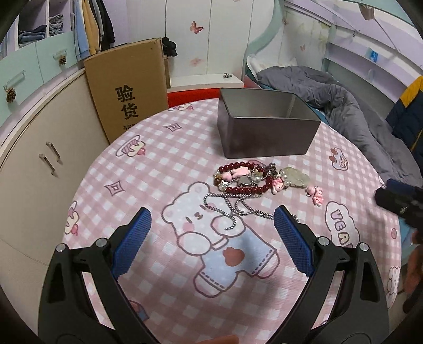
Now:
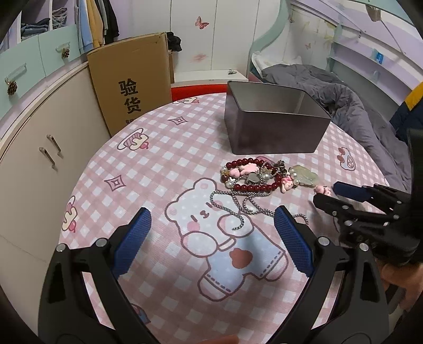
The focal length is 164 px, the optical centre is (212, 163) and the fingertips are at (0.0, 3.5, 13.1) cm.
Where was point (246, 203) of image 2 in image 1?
[238, 205]
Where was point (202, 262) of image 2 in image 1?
[197, 260]
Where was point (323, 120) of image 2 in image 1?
[314, 122]
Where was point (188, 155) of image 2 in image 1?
[183, 160]
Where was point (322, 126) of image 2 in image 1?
[313, 129]
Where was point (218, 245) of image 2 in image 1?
[212, 244]
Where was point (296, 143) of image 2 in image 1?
[288, 146]
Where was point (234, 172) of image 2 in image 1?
[226, 176]
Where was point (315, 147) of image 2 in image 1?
[306, 149]
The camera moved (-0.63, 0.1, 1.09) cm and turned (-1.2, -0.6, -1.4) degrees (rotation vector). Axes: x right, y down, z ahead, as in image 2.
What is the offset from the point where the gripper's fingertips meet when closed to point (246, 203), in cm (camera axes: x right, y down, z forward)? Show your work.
In image 1: (238, 205)
Lens distortion: small
Corrected for the turn = (238, 205) rotated by (1.2, 0.6, 1.4) degrees = (239, 202)
Parallax in x = 239 - 246 = -7 px, too small to triangulate
Depth ~ 16.9 cm
Right of the camera ~ 3.6 cm
Down from the camera ~ 4.3 cm
From the fingertips = (right, down, depth) - fingertips = (3.6, 4.3, 16.9) - (0.0, 3.5, 13.1) = (3.6, 0.8, 3.8) cm
Between the fingers? no
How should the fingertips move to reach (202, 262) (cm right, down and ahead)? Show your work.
In image 1: (197, 260)
Lens distortion: too large to triangulate
Depth ~ 12.7 cm
Right of the camera ~ -0.9 cm
Down from the camera ~ 8.8 cm
From the fingertips = (right, down, depth) - fingertips = (-0.9, 8.8, 12.7) - (0.0, 3.5, 13.1) = (-0.9, 5.3, -0.4) cm
Between the fingers? no
